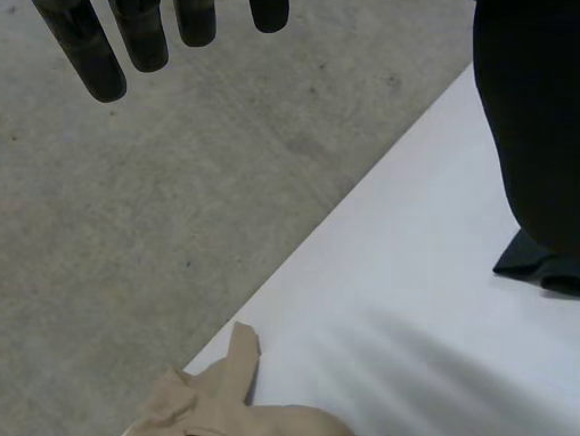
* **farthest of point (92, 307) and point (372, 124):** point (372, 124)
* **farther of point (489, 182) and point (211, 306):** point (211, 306)
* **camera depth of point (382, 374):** 32.3 centimeters
